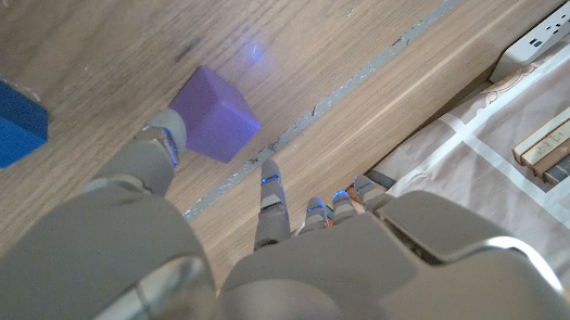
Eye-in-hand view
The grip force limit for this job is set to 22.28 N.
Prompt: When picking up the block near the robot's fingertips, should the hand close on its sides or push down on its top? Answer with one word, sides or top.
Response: Sides

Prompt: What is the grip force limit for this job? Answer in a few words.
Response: 22.28 N

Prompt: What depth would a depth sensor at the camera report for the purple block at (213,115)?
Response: 0.155m

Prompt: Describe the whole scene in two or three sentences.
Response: A grey robotic hand reaches over a light wooden surface, with its fingers close to a purple block. A blue block is partly visible at the left edge, and a worn grey strip runs diagonally across the wood. On the right there are a white power strip, pale cloth and what look like some books.

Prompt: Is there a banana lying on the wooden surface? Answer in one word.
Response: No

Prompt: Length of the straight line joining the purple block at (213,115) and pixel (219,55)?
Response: 0.047m

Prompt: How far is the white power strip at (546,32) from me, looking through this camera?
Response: 0.398m

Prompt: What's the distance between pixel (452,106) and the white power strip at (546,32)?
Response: 0.165m

